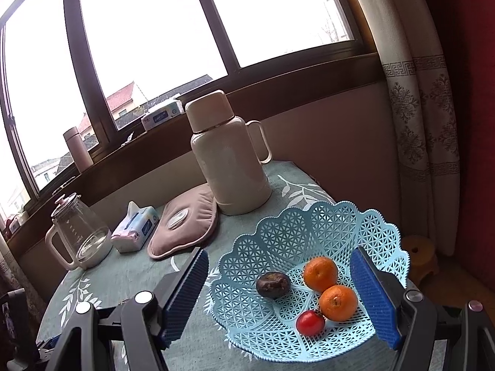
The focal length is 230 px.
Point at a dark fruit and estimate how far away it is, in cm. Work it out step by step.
Location: (273, 284)
Edges: (255, 285), (291, 285)
Span in pixels = 291 − 255 = 36 px
True span ≈ 4.2 cm
Distance from the camera = focal length × true span / span in pixels = 230 × 4.2 / 36 = 26.8 cm
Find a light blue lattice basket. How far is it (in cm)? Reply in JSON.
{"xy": [279, 238], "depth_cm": 31.7}
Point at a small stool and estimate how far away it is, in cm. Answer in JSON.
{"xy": [422, 252], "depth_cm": 83.1}
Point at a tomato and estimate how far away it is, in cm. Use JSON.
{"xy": [309, 323], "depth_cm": 19.5}
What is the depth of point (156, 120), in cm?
59.6
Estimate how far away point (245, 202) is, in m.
0.461
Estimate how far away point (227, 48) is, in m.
0.660
